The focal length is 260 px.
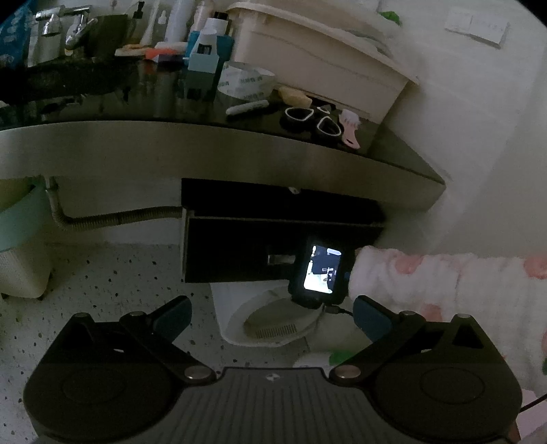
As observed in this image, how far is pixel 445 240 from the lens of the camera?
1.385 ft

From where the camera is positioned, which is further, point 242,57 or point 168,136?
point 242,57

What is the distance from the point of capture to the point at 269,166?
0.29 metres

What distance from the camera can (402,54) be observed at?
44.2cm

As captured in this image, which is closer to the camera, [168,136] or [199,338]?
[168,136]

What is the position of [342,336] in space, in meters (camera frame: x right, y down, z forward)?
(0.202, 0.293, 0.701)

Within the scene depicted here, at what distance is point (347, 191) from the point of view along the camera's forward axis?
350mm

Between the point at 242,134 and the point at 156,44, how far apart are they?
0.47 meters

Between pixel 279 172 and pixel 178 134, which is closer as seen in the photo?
pixel 178 134

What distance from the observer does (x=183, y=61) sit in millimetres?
395

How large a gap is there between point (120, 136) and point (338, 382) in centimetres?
26.5

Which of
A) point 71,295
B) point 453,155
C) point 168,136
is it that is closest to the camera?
point 168,136

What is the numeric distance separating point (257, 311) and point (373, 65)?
0.67 m

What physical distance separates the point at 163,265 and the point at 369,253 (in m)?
0.83

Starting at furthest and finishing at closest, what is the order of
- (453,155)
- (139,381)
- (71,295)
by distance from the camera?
(71,295) → (453,155) → (139,381)

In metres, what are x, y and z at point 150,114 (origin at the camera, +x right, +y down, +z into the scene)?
(-0.127, -0.127, 0.215)

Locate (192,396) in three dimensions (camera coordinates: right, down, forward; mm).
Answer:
(-20, 38, 50)

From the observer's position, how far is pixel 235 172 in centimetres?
28.1

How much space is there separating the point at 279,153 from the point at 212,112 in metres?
0.09

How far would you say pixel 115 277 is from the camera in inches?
31.30

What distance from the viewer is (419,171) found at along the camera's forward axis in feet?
1.23

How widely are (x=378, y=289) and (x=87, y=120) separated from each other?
14.15 inches

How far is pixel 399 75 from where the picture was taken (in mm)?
410
